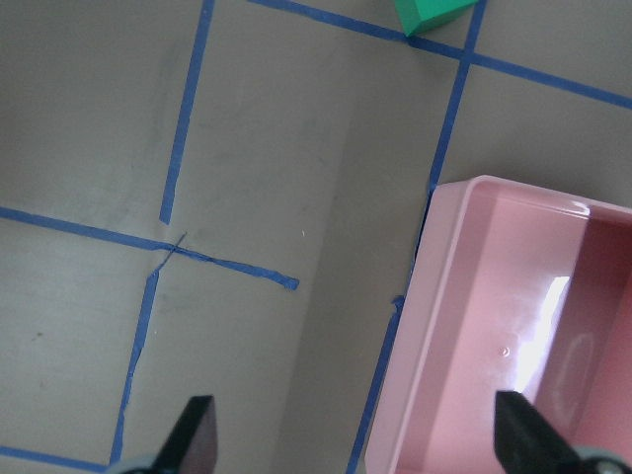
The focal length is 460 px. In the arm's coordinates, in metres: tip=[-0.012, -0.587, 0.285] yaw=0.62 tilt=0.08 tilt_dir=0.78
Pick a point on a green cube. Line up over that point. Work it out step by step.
Green cube: at (420, 15)
Spot straight below the gripper: (310, 272)
Gap right in the image ≈ 0.090 m
Gap up in the image ≈ 0.216 m
Image right, in the arm's axes = (cos(yaw), sin(yaw)) = (cos(0.62), sin(0.62)) = (0.814, 0.581)
Image up, in the arm's axes = (-sin(yaw), cos(yaw)) = (-0.581, 0.814)
Move = gap right · image right + gap up · image up = 0.090 · (0.814, 0.581) + 0.216 · (-0.581, 0.814) = (-0.052, 0.228) m
Goal = tip + move = (-0.012, -0.587) + (-0.052, 0.228) = (-0.064, -0.359) m
Distance to move = √((-0.052)² + 0.228²) = 0.234 m
Lined up before moving (within 0.02 m)? 0.234 ≥ 0.02, so no
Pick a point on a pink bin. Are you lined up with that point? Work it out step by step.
Pink bin: at (518, 305)
Spot straight below the gripper: (310, 272)
Gap right in the image ≈ 0.207 m
Gap up in the image ≈ -0.040 m
Image right, in the arm's axes = (cos(yaw), sin(yaw)) = (cos(0.62), sin(0.62)) = (0.814, 0.581)
Image up, in the arm's axes = (-sin(yaw), cos(yaw)) = (-0.581, 0.814)
Move = gap right · image right + gap up · image up = 0.207 · (0.814, 0.581) + (-0.040) · (-0.581, 0.814) = (0.192, 0.088) m
Goal = tip + move = (-0.012, -0.587) + (0.192, 0.088) = (0.180, -0.499) m
Distance to move = √(0.192² + 0.088²) = 0.211 m
Lined up (within 0.02 m)? 0.211 ≥ 0.02, so no
